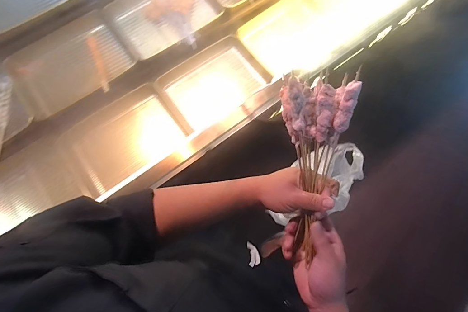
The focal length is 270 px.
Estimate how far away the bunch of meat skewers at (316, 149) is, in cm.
40.5
